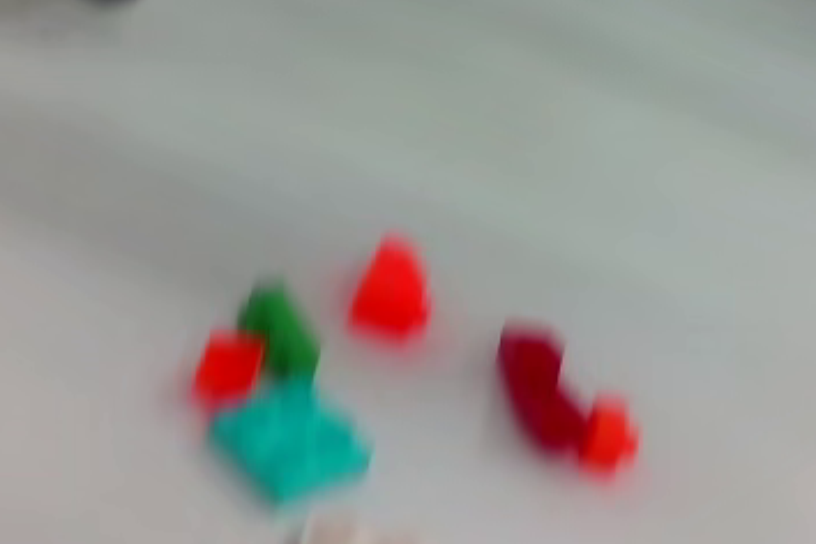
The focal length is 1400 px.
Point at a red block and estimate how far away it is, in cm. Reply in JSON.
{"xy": [233, 356], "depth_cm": 38.4}
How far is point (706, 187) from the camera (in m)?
0.582
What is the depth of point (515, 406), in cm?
41.6
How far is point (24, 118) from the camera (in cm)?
48.6
